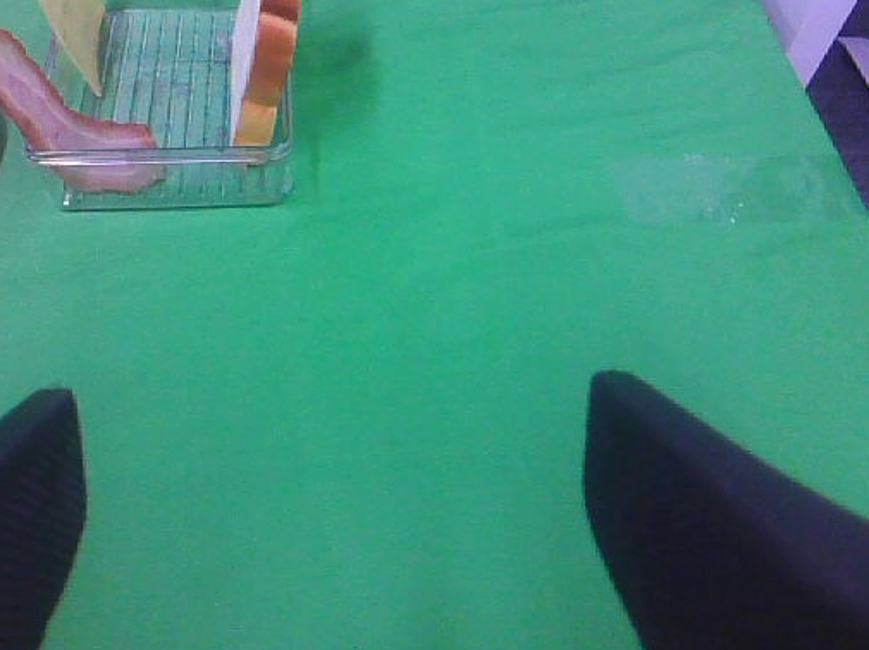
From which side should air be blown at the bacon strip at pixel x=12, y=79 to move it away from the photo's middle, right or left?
right
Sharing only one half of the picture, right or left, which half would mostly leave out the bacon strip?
right
